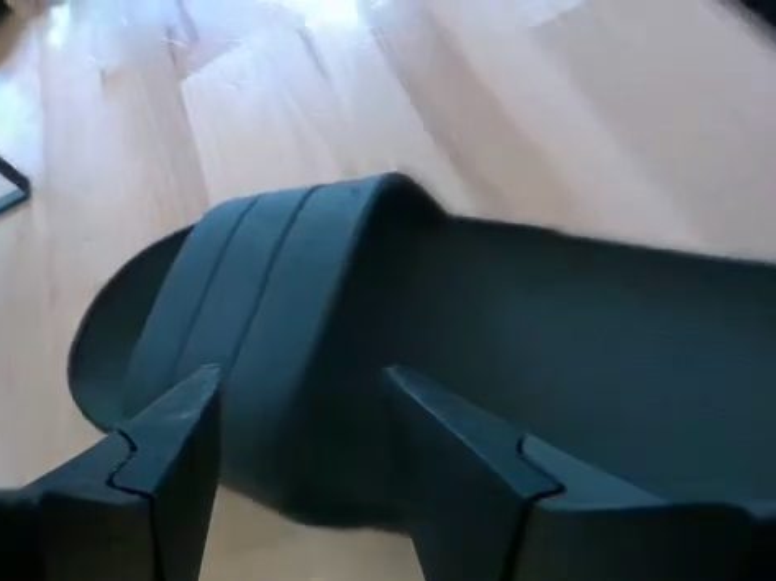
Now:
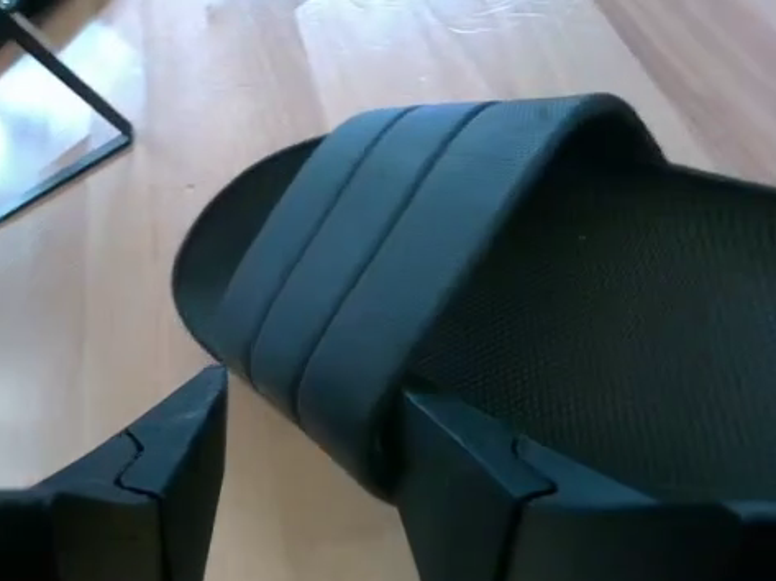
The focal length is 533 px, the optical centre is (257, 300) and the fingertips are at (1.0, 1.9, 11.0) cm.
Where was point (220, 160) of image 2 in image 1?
[116, 217]
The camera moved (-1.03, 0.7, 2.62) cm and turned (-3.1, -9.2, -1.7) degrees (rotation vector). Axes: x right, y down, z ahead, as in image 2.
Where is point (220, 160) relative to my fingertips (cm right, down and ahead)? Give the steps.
Same point in image 1: (116, 217)
Lens distortion: small
Corrected for the turn = (116, 217) rotated by (3.1, 9.2, 1.7) degrees = (207, 187)
Disparity in y = 187 − 160 = 27 px
Pixels from centre = 187 − 300 = -113 px
Depth = (focal length × move down − pixels from centre × move ahead) / disparity = (533 × 0.7 − (-113) × 2.62) / 27 = (373.1 − (-296.06)) / 27 = 669.16 / 27 = 24.8 cm
Right of the camera = (x − centre x) × depth / focal length = (220 − 257) × 24.8 / 533 = -1.7 cm
Down from the camera = (y − centre y) × depth / focal length = (160 − 300) × 24.8 / 533 = -6.5 cm
Offset = (right, down, depth) − fingertips = (-1.7, -6.5, 24.8) − (1.0, 1.9, 11.0) = (-2.7, -8.4, 13.8) cm
Would the fingertips close on that exact spot? no
